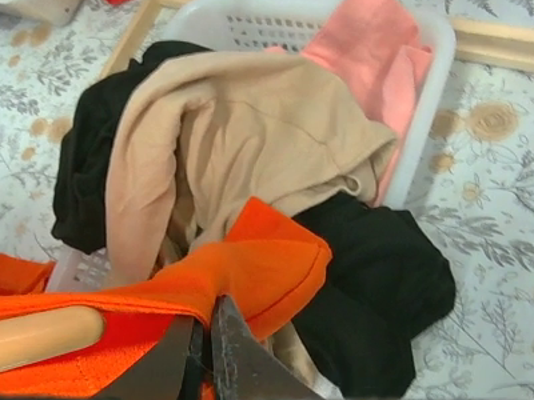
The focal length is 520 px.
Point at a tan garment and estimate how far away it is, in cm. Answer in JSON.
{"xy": [266, 127], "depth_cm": 41.5}
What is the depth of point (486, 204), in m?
0.437
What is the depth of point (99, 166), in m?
0.436
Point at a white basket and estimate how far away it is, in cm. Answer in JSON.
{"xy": [218, 22], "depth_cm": 50.2}
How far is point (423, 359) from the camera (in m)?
0.421
